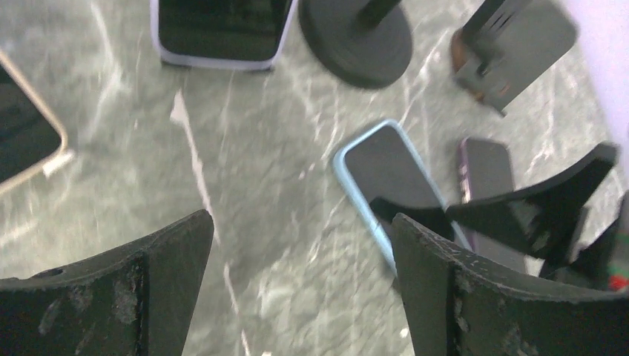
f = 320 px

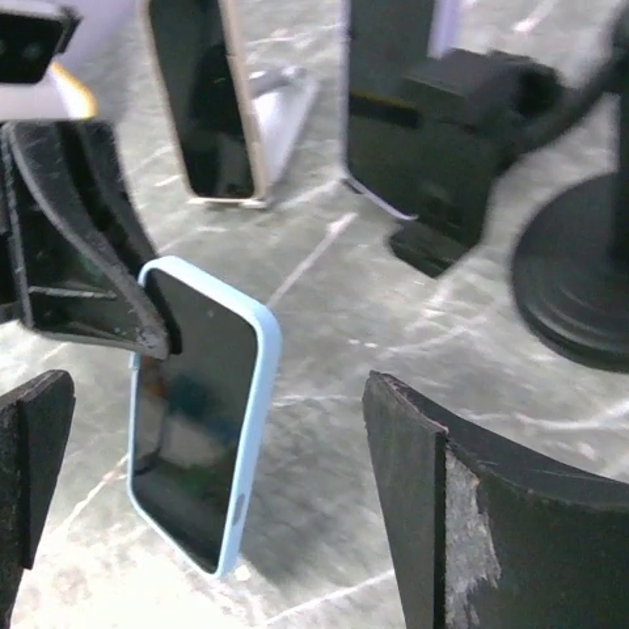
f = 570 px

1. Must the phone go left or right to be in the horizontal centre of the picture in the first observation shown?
right
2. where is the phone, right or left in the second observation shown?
left
